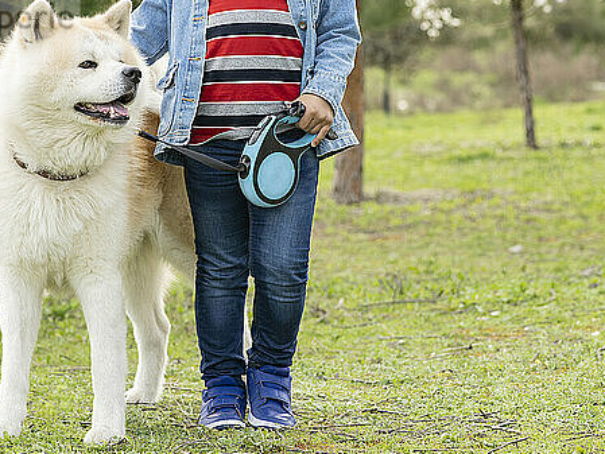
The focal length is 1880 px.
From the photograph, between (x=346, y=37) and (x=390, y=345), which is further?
(x=390, y=345)

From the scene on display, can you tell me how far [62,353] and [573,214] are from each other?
851cm

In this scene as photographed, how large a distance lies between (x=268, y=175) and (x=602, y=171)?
16.5 m

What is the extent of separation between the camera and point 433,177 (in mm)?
23097

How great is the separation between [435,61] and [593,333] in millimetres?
37697

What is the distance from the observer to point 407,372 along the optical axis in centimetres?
826

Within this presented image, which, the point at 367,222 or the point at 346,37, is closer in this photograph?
the point at 346,37

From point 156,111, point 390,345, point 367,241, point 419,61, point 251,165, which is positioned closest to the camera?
point 251,165

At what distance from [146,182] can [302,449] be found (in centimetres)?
133

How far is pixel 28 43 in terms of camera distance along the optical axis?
19.2 feet

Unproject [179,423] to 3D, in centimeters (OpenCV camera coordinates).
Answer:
(-43, 69, 659)

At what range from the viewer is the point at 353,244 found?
627 inches

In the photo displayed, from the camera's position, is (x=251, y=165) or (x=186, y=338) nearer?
(x=251, y=165)

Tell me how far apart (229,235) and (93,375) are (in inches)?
25.6

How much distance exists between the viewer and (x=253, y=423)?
6.30 meters

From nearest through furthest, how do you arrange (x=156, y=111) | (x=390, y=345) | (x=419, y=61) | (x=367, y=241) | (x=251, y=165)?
(x=251, y=165) → (x=156, y=111) → (x=390, y=345) → (x=367, y=241) → (x=419, y=61)

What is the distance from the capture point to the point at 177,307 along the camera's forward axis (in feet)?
37.4

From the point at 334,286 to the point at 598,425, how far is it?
651 centimetres

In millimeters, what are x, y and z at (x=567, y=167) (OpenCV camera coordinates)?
(3231, -722, 22865)

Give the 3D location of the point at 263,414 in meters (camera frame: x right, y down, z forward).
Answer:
(-0.13, 0.63, 6.32)

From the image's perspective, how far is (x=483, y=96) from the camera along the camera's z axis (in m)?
41.2

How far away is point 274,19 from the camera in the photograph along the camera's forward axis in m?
5.98

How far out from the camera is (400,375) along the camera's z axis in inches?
321
